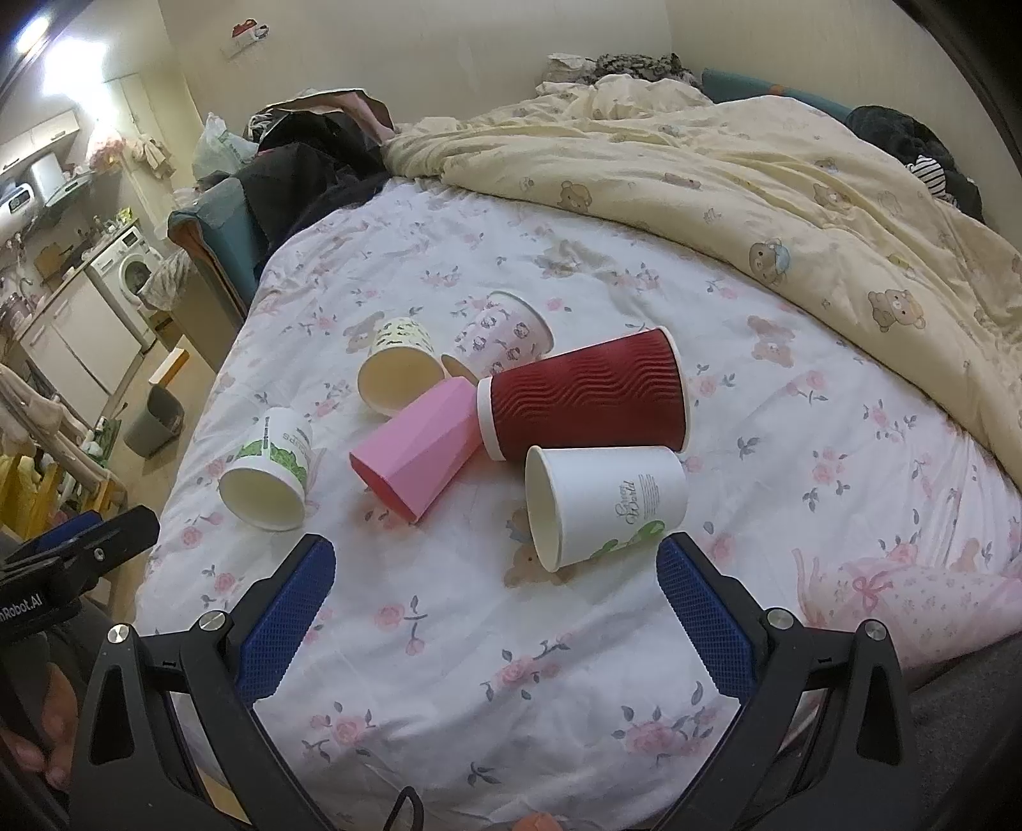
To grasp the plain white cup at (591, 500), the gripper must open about 5.6cm.
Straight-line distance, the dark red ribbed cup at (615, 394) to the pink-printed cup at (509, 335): 10.6cm.
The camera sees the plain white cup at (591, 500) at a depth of 18.6cm.
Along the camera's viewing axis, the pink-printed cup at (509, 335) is 29.5cm out.
